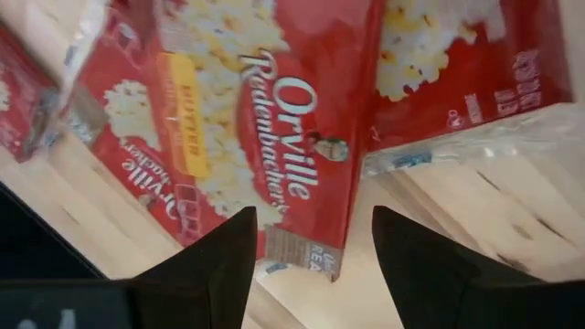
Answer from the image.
Question: Does the end effector need a leftward or rightward shift to align with the red popcorn bag near column 473, row 71?
Answer: For the red popcorn bag near column 473, row 71, it's right.

Question: In gripper-forward terms, how far away is the red popcorn bag near column 473, row 71 from the tips (centimetres)?
Answer: Approximately 0.5 centimeters.

Question: Should the arm shift up or down, in the image from its camera, to be aimed at the red popcorn bag near column 473, row 71?
Answer: Up, in the camera frame.

